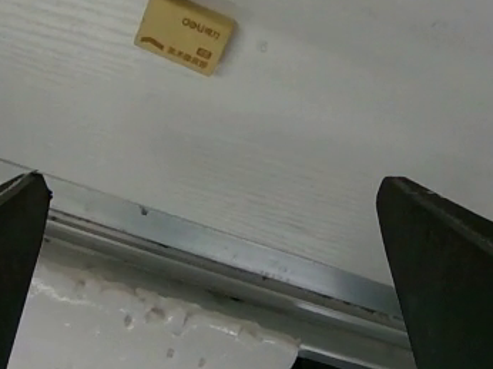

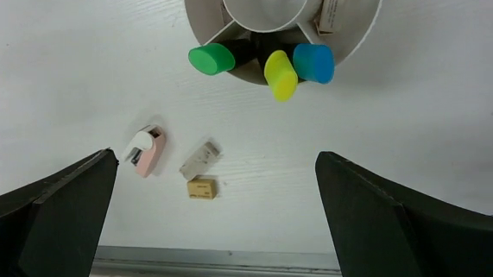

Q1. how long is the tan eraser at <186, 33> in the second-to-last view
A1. 3.2 centimeters.

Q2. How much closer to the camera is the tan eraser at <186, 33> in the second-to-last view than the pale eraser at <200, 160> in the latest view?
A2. 19.8 centimeters.

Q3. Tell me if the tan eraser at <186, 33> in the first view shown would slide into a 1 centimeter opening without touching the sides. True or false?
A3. False.

